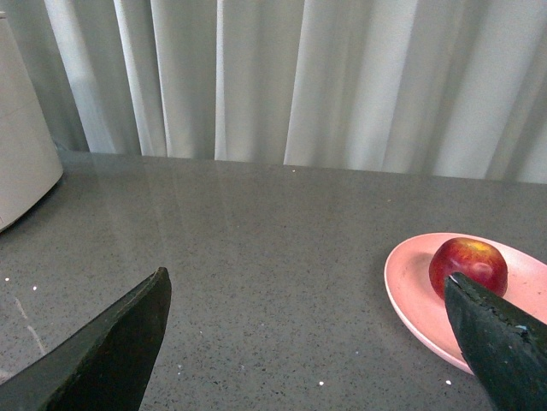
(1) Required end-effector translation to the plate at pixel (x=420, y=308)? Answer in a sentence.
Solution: The gripper-frame move from the fingertips to the plate is 6.5 inches to the right, 9.0 inches down and 8.2 inches forward.
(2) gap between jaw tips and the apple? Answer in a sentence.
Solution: Right now, the apple is 13.8 inches from the gripper tips.
